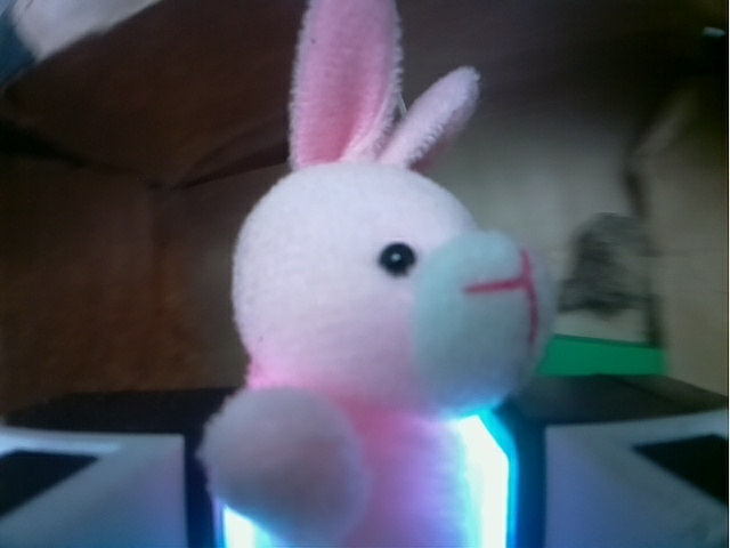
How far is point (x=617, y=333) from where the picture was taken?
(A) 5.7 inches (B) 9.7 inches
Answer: (A) 5.7 inches
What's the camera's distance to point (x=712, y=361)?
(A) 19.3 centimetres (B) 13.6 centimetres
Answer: (B) 13.6 centimetres
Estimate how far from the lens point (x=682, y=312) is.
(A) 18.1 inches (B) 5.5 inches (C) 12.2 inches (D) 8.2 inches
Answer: (B) 5.5 inches
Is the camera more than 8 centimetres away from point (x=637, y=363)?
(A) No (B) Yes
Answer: (B) Yes
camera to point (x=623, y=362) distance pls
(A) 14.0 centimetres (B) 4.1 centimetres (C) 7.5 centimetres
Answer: (A) 14.0 centimetres
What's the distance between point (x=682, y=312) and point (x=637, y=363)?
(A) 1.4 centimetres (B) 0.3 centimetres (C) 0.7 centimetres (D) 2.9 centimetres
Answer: (D) 2.9 centimetres
